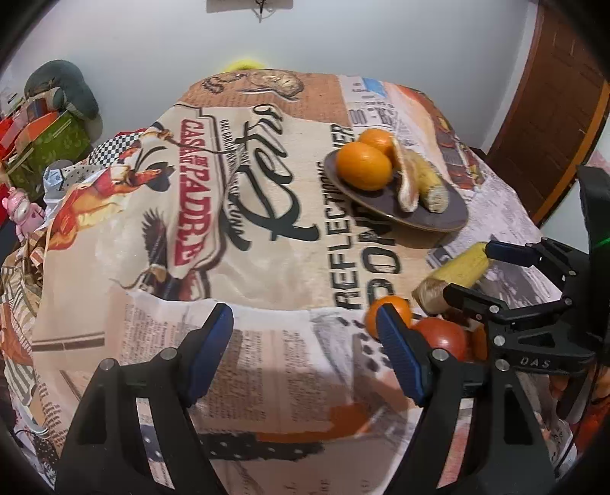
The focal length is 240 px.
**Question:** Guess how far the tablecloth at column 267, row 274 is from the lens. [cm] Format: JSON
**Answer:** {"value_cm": 18.6}

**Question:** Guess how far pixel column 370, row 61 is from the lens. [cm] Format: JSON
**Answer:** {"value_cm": 98.3}

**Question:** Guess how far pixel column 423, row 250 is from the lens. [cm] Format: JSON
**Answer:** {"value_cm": 21.8}

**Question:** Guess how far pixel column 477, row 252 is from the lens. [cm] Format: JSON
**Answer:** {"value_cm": 18.3}

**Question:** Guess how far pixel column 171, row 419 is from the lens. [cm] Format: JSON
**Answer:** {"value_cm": 4.4}

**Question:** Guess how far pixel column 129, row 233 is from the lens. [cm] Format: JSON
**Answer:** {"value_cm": 17.2}

